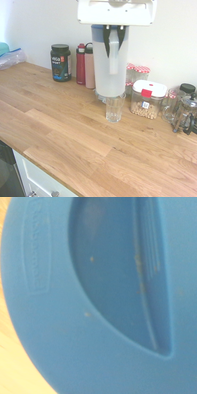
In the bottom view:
If I drew a straight line from the spot at pixel (0, 387) to the spot at pixel (8, 363), how long would it be in meters? Reply in plain English.
approx 0.042 meters

depth from camera for the spot at pixel (0, 387)
Give it in meters. Reply in plain English.
Maybe 0.446 meters.

how far away is the spot at pixel (6, 361) from the spot at pixel (6, 385)
Give it in meters. Reply in plain English.
My estimate is 0.041 meters.

How far back from the lens is the spot at pixel (8, 363) in meters? Reply in plain English.
Roughly 0.455 meters.

